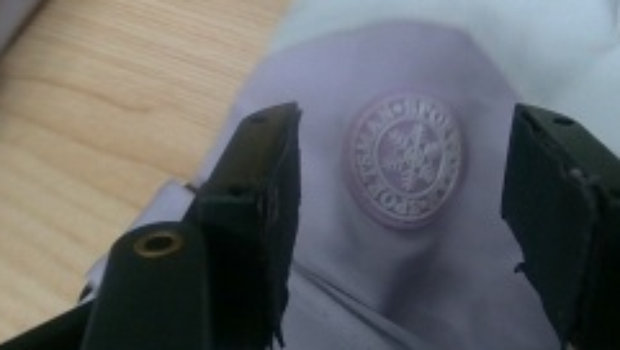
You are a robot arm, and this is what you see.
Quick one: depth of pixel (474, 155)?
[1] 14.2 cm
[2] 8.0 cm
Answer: 1
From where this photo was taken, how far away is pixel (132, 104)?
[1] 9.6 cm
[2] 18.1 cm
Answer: 2
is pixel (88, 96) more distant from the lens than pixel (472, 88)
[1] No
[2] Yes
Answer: 2
